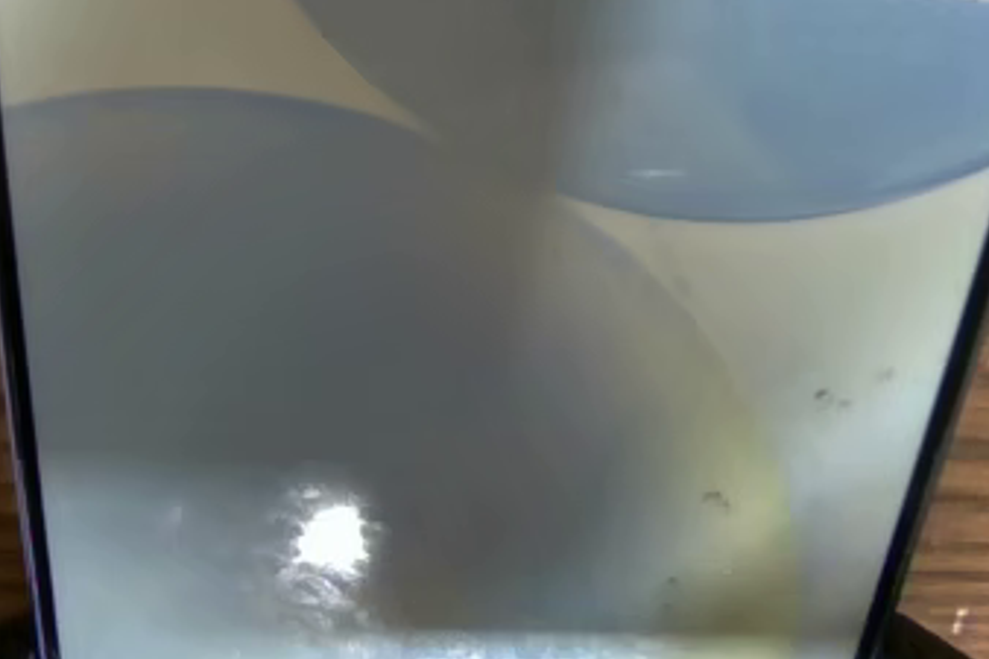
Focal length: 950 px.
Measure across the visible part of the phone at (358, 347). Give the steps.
Actual size: about 7.7 cm
Opposite edges: (4, 347), (972, 347)
Apparent size = 972 - 4 = 968 px
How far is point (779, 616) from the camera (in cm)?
8.4
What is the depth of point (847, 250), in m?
0.071
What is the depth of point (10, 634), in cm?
8.6
